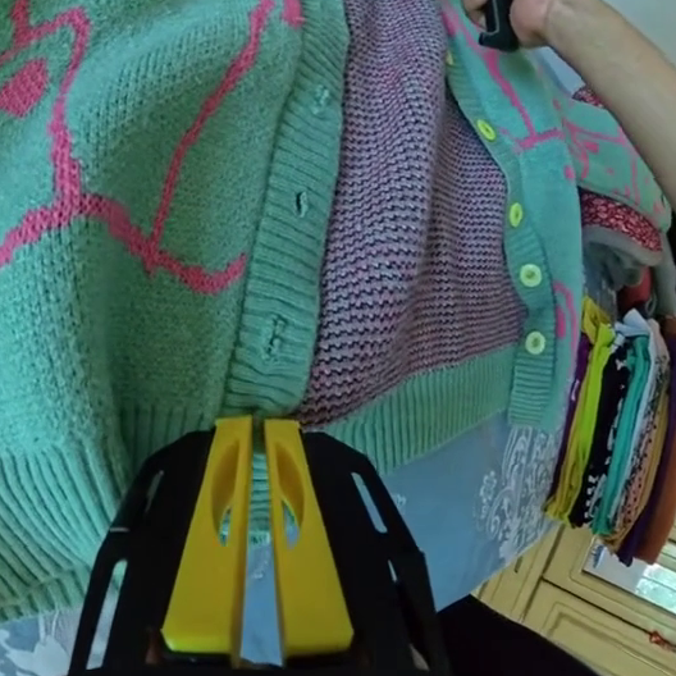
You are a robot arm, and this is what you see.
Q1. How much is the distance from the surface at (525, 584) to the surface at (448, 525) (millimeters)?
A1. 1920 mm.

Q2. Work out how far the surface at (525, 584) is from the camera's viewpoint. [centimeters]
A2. 162.5 cm.

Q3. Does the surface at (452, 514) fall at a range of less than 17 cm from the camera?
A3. No.

